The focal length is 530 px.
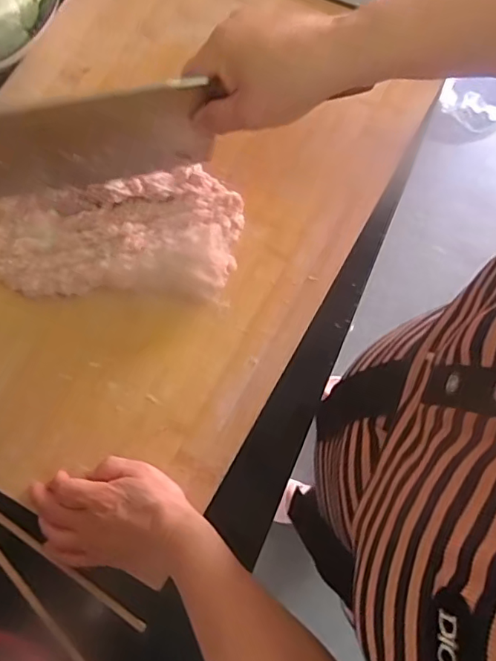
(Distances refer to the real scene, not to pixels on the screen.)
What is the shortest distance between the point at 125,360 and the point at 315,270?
0.652ft

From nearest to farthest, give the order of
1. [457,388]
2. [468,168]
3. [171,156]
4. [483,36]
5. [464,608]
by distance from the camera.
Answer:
[464,608] → [457,388] → [483,36] → [171,156] → [468,168]

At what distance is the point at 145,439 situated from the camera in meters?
0.471

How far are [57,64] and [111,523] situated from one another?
1.502ft

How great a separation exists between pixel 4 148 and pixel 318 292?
29.6 cm

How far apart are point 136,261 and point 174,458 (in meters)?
0.180

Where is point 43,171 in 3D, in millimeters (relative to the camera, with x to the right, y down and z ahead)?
(-149, -115, 378)

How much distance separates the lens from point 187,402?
481 millimetres

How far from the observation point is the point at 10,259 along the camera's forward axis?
46.2cm

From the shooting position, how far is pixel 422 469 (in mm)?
265

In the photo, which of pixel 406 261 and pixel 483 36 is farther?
pixel 406 261

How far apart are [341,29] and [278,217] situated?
0.218 m

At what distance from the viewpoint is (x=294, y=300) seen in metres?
0.505

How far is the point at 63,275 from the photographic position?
0.476m

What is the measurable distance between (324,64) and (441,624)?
0.968 ft

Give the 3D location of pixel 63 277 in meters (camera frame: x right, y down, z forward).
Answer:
(-0.170, -0.048, 0.477)

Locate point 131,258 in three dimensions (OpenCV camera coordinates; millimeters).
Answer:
(-108, -65, 479)

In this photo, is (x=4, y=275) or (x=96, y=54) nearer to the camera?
(x=4, y=275)

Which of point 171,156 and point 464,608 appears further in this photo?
point 171,156

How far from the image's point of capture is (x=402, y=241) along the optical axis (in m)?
1.329

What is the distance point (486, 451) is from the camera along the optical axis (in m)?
0.236

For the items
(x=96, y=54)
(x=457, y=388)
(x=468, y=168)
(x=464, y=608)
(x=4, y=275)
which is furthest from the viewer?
(x=468, y=168)

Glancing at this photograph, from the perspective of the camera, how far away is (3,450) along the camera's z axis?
462 mm
